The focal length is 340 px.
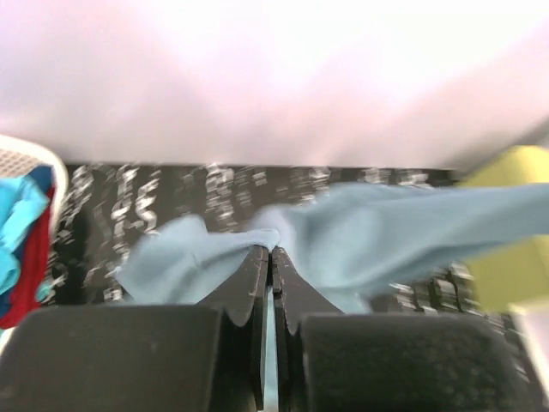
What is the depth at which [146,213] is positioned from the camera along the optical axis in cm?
57.7

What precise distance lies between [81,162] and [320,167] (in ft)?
1.508

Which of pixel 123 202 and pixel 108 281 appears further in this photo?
pixel 123 202

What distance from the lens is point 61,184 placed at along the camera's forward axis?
0.471m

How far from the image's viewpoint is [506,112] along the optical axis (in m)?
0.636

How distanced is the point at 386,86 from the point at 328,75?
0.345 ft

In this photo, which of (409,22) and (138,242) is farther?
(138,242)

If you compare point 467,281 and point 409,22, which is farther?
point 467,281

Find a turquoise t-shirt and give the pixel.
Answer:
(18, 218)

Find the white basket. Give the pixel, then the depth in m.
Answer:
(30,155), 0.479 m

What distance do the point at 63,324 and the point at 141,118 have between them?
1.726 feet

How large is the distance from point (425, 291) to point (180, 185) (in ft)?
1.700

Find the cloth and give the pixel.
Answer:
(377, 236)

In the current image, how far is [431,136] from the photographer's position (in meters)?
0.678

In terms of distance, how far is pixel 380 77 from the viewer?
1.647 feet

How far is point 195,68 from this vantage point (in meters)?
0.434

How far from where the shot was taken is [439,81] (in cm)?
52.8

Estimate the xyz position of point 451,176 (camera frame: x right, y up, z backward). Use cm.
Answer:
(43.4, 8.1, -82.0)

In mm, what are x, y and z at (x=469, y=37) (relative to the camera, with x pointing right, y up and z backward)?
(267, 237, -455)

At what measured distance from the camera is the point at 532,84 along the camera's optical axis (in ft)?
1.870
